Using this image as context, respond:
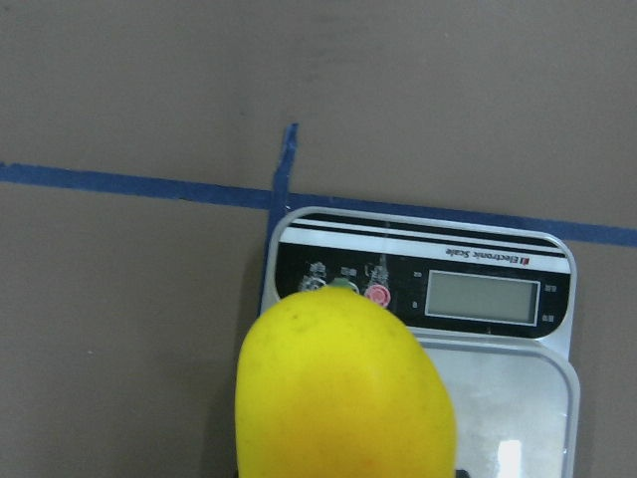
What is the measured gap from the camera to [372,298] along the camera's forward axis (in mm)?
212

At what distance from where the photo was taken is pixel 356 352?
0.475 ft

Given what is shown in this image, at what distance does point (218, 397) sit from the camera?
0.23 meters

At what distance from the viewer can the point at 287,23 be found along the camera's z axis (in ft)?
0.76

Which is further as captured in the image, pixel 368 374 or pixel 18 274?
pixel 18 274

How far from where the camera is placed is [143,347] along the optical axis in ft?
0.74

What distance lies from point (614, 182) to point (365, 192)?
0.435 ft

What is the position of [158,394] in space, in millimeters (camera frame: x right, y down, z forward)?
(-79, 76, 227)

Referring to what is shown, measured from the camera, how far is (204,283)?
0.23 m

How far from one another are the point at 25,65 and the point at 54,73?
14 millimetres

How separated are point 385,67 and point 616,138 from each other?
0.421 ft

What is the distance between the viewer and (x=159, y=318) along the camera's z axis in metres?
0.23

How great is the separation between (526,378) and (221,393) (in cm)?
14.7

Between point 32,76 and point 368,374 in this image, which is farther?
point 32,76

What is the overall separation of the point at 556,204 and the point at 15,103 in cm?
27.7

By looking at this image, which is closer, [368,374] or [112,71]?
[368,374]

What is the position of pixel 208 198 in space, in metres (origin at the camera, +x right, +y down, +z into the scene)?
(-0.055, -0.021, 0.229)

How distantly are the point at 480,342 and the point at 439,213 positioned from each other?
2.61 inches

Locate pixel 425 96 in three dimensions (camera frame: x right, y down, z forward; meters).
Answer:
(0.055, -0.074, 0.237)

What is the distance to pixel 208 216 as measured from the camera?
229 mm

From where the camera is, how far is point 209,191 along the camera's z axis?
0.23 metres
